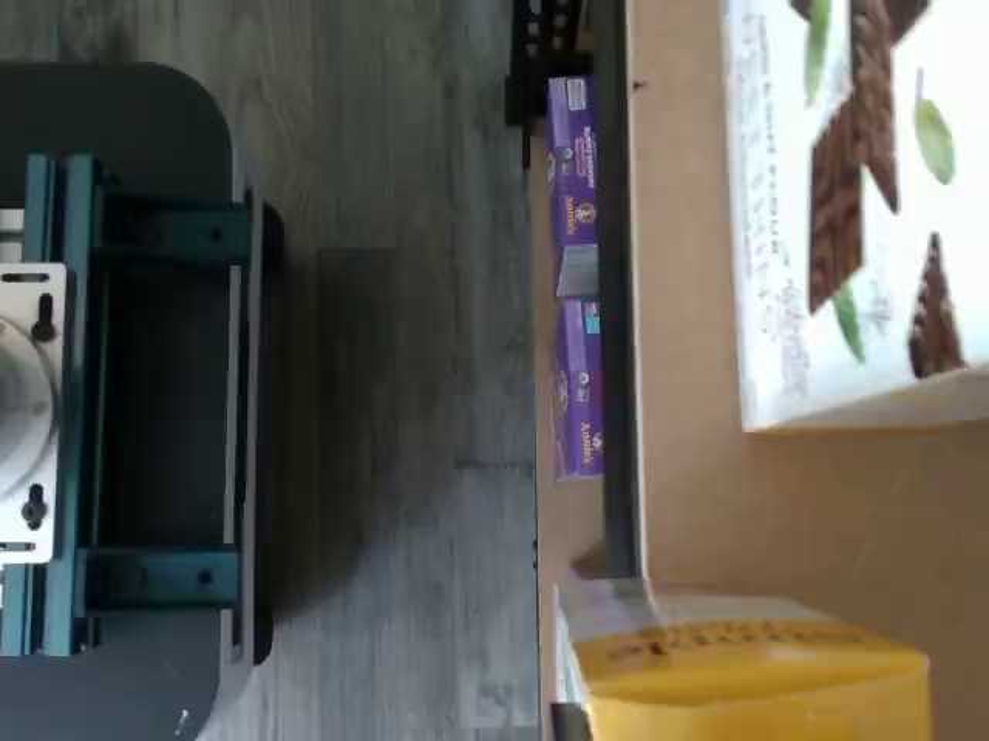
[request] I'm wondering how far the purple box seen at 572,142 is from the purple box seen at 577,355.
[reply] 17.3 centimeters or so.
